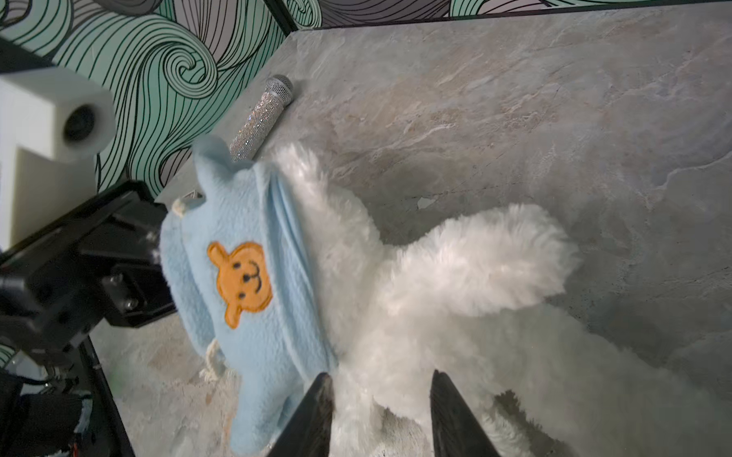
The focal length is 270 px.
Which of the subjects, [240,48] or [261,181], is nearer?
[261,181]

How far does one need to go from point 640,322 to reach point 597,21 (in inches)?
13.51

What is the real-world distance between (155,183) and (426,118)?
604 millimetres

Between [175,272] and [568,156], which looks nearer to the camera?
[175,272]

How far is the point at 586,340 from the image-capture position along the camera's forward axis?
19.5 cm

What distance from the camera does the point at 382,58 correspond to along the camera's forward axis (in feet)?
1.58

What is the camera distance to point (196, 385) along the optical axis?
13.31 inches

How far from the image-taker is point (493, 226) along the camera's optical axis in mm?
126

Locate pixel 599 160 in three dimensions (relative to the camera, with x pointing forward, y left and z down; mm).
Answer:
(253, -223, -61)

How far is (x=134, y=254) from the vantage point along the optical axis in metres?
0.16

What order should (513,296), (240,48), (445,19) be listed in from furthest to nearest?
1. (240,48)
2. (445,19)
3. (513,296)

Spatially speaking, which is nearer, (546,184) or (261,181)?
(261,181)

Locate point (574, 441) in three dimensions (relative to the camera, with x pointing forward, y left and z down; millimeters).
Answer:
(177, -140, 135)

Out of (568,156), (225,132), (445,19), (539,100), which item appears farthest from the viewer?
(225,132)

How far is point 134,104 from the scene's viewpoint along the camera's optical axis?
57.1 centimetres

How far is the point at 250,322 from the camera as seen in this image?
14.2 cm

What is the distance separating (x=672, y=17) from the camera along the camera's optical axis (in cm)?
28.6

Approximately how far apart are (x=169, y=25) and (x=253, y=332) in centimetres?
69.6

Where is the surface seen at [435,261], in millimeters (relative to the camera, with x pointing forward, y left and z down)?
(135, -35, 15)

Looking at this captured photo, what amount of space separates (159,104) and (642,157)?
0.79m

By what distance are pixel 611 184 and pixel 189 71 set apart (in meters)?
0.77

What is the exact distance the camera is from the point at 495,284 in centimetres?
12.5

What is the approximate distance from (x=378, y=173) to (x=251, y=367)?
0.27 metres
